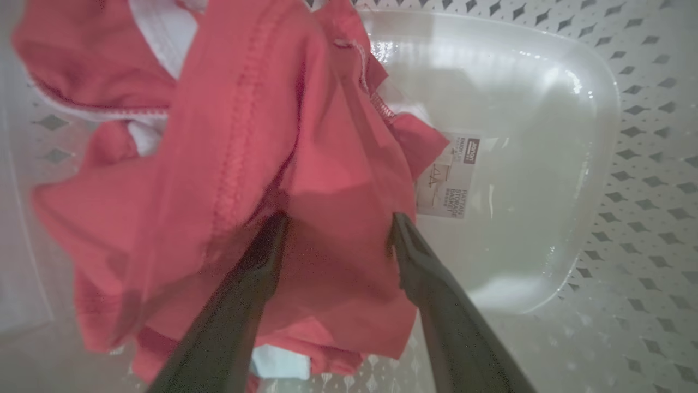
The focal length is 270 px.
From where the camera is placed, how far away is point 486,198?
18.3cm

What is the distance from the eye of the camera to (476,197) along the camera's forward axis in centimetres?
18.4

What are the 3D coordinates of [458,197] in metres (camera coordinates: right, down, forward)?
(0.076, 0.007, 0.186)

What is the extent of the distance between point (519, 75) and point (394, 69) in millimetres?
78

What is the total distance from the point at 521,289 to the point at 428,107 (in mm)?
148

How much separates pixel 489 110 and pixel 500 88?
1.4 centimetres

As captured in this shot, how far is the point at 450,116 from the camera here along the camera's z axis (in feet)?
0.578

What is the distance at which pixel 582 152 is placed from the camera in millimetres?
173

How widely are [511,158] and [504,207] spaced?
0.111 ft

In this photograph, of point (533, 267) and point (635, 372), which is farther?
point (533, 267)

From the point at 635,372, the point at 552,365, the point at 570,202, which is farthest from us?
the point at 570,202

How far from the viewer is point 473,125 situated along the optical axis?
0.175 metres

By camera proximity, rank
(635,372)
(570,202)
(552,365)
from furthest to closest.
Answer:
(570,202) → (552,365) → (635,372)

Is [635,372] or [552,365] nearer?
[635,372]

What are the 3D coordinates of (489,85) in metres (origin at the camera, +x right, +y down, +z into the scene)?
(0.088, -0.064, 0.166)

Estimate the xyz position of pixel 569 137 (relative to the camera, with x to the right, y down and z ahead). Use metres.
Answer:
(0.145, -0.033, 0.172)

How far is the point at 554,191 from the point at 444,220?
0.075m

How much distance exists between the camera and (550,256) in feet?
0.615

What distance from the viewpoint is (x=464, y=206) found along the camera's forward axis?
18.6 cm

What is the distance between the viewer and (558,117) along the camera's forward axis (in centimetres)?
17.0

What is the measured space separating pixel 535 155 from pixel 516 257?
2.85 inches

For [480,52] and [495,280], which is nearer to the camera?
[480,52]

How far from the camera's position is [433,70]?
16.7 centimetres
